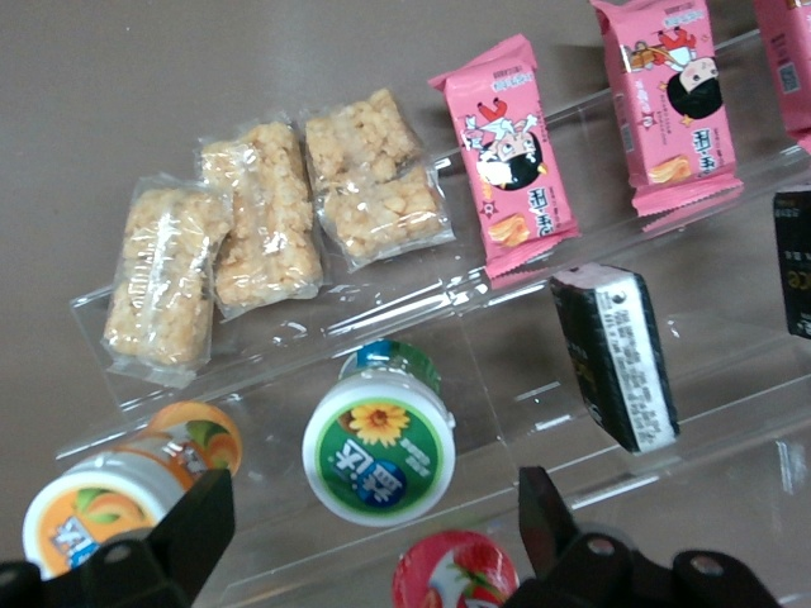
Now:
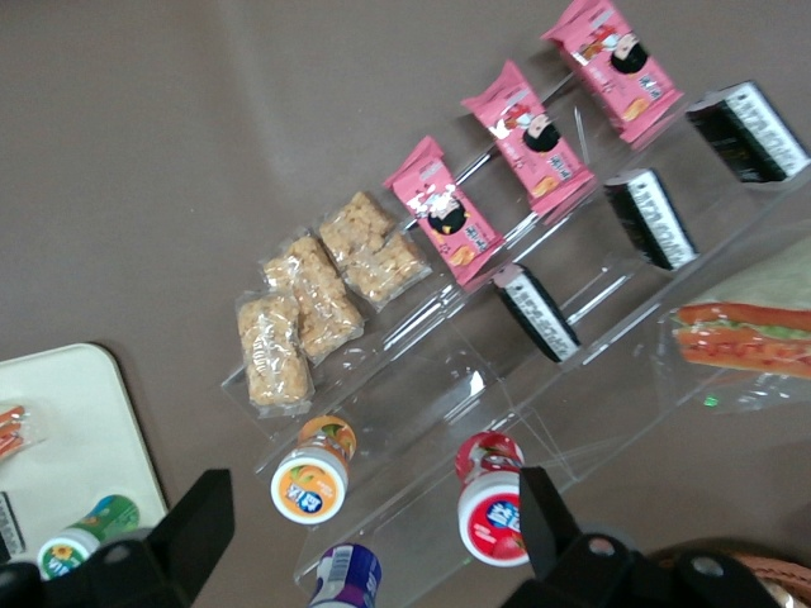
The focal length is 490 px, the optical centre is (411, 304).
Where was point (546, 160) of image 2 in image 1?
[690, 131]
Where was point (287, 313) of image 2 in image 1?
[208, 224]
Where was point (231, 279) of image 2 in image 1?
[149, 152]
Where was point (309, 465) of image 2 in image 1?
[119, 493]
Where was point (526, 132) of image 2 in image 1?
[676, 76]
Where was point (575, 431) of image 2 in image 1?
hidden
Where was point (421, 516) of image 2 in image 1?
[303, 589]
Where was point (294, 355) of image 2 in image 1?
[196, 292]
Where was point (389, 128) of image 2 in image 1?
[460, 21]
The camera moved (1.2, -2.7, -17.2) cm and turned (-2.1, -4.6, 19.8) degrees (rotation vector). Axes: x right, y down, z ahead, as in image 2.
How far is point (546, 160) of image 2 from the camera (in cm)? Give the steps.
Same point in image 1: (690, 131)
Lens distortion: small
With the camera's turn undone = (690, 131) rotated by (2.1, 4.6, -19.8) degrees = (664, 5)
Shift in y = 5 − 160 = -155 px
Pixels from centre = 5 − 304 = -299 px
Depth = (focal length × move down − pixels from centre × move ahead) / shift = (490 × (-2.7) − (-299) × (-17.2)) / (-155) = (-1323 − 5142.8) / (-155) = -6465.8 / (-155) = 41.7 cm
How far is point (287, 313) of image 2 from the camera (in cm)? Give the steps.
Same point in image 1: (208, 224)
Lens distortion: small
With the camera's turn undone = (208, 224) rotated by (2.1, 4.6, -19.8) degrees = (234, 274)
Shift in x = 234 − 287 = -53 px
Pixels from centre = 234 − 411 = -177 px
Depth = (focal length × move right − pixels from centre × move ahead) / shift = (490 × 1.2 − (-177) × (-17.2)) / (-53) = (588 − 3044.4) / (-53) = -2456.4 / (-53) = 46.3 cm
